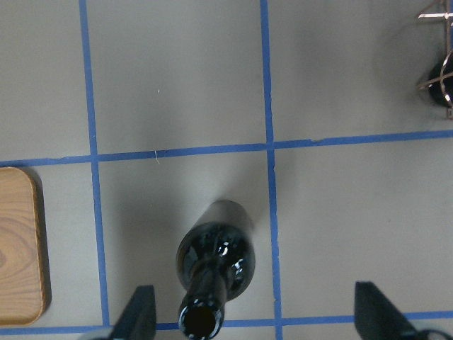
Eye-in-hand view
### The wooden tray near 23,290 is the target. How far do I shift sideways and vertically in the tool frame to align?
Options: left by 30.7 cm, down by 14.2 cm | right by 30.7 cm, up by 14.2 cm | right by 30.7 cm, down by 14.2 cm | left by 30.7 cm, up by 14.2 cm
left by 30.7 cm, down by 14.2 cm

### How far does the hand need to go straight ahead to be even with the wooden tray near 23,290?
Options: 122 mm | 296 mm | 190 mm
296 mm

